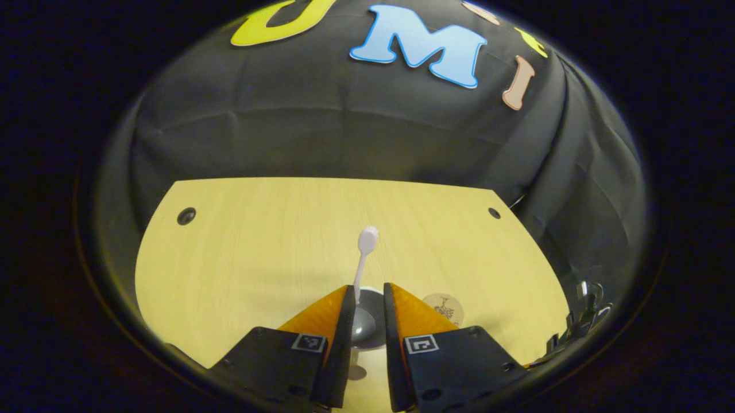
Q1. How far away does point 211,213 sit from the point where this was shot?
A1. Around 32.0 centimeters.

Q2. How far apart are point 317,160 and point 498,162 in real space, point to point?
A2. That's roughly 77.7 centimeters.

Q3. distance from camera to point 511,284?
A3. 30.8 centimeters from the camera.

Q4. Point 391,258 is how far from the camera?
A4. Depth: 33.7 centimeters.

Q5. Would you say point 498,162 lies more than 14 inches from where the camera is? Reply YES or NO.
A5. YES

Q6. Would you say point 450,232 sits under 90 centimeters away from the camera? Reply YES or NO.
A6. YES

